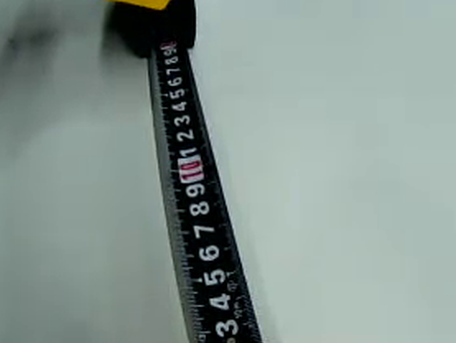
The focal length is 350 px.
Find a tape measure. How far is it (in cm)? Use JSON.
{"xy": [214, 294], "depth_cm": 12.8}
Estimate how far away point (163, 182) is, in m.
0.160
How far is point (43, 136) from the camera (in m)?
0.181
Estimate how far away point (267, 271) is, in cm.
14.5
